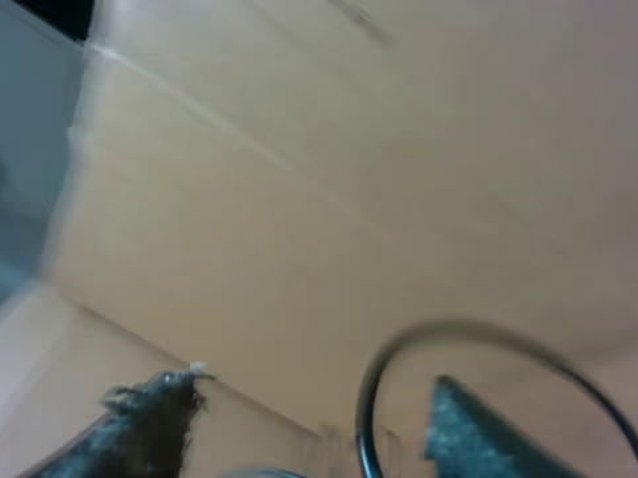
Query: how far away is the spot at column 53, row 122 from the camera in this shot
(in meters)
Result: ~2.372 m.
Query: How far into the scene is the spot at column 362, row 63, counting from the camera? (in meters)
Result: ~0.407 m.
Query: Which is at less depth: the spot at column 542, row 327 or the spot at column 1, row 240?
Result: The spot at column 542, row 327.
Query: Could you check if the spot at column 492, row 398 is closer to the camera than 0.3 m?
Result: No.
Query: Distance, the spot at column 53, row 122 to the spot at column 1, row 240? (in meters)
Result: ~0.889 m.
